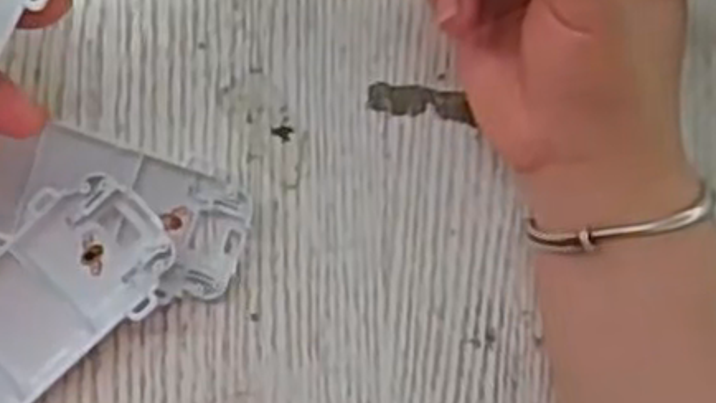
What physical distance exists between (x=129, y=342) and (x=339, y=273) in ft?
0.259

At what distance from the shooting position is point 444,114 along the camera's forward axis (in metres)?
0.424

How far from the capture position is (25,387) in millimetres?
381

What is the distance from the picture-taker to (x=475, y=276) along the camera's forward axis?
0.428m

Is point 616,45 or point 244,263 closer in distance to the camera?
point 616,45

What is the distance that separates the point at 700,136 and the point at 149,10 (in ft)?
0.681

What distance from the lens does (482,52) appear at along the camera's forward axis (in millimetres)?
392

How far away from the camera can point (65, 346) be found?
14.96 inches

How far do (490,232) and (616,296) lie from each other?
5.5 cm

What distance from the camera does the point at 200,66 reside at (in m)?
0.406

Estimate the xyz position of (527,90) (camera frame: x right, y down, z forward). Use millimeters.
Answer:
(53, -35, 376)

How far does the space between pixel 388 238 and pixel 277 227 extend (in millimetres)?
40

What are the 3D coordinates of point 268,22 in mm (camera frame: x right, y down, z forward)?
(-32, -64, 410)

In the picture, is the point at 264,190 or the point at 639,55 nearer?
the point at 639,55

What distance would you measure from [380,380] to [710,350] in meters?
0.110

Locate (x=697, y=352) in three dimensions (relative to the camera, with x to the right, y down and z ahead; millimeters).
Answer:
(107, 48, 387)

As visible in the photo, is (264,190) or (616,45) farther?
(264,190)

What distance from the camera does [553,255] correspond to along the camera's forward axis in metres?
0.405

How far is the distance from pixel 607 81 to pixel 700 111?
95mm

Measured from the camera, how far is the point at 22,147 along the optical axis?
37.8 centimetres

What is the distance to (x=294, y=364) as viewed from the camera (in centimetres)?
41.3
